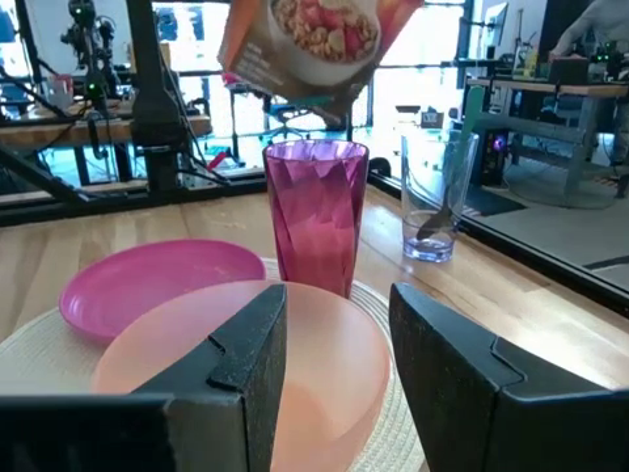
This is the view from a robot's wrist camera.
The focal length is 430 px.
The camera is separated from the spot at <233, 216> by 0.66 meters.
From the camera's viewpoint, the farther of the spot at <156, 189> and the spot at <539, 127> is the spot at <539, 127>.
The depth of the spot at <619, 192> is 3.25 meters.
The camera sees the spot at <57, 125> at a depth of 1.60 meters.
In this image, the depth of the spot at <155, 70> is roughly 0.65 meters.
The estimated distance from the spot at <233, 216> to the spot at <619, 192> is 3.58 meters.
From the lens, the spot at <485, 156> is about 3.51 meters away.
